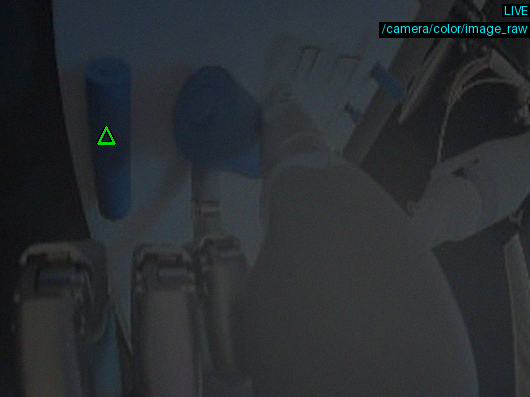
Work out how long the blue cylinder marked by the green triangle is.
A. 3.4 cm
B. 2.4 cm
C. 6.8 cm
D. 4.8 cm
D

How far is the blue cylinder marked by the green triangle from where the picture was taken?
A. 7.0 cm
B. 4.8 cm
A

